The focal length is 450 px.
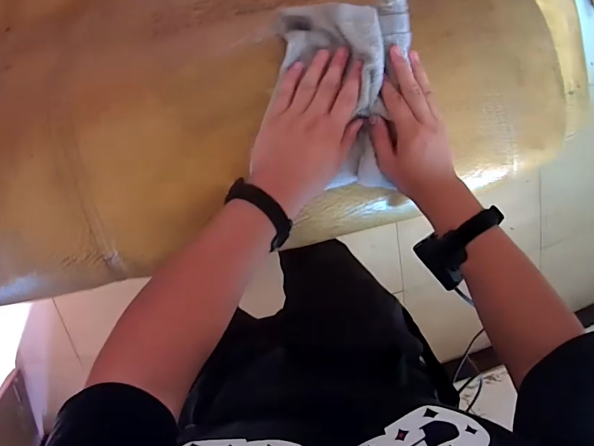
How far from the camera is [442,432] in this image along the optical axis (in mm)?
269

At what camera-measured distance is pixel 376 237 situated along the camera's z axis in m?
1.367

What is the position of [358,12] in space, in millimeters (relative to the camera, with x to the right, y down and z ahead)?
(70, -231, 447)

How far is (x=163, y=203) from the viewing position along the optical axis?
49.6cm

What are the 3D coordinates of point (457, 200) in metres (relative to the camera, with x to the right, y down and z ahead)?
(0.181, -0.025, 0.477)

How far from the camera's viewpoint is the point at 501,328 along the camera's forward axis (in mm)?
403

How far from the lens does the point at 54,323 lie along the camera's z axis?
145.3 centimetres

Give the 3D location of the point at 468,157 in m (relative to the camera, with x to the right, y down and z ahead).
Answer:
(0.224, -0.084, 0.544)

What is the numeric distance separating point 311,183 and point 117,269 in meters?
0.277

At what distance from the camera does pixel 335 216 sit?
54.4cm

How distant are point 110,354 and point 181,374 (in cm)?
5.9

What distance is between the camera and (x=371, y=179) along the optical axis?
0.498 m

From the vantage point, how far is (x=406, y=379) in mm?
478

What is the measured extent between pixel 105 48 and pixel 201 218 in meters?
0.255

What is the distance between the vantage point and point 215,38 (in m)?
0.472
